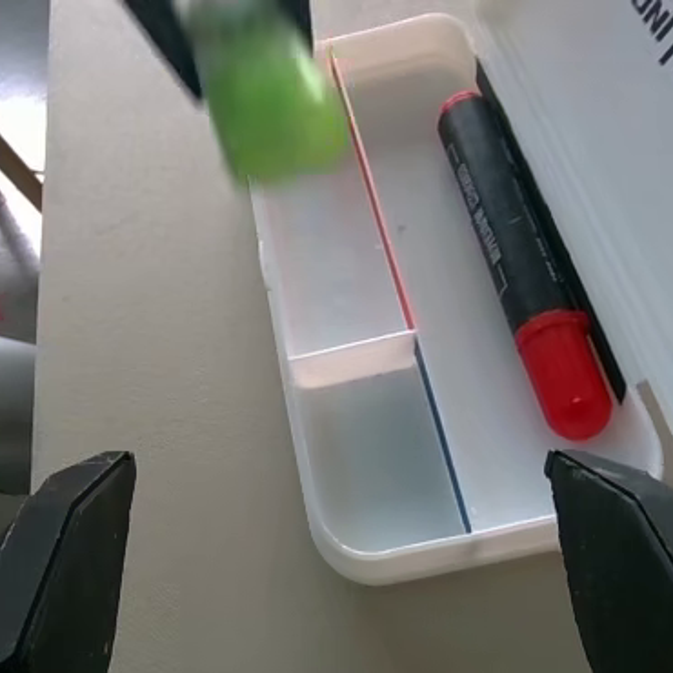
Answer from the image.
**will need to grip the red-and-black marker pen, how wide is it
Reply in plain English.**
Looks like 0.016 m.

**Where along the depth axis is the red-and-black marker pen, counting from the camera? Reply in plain English.**
Somewhere near 0.187 m.

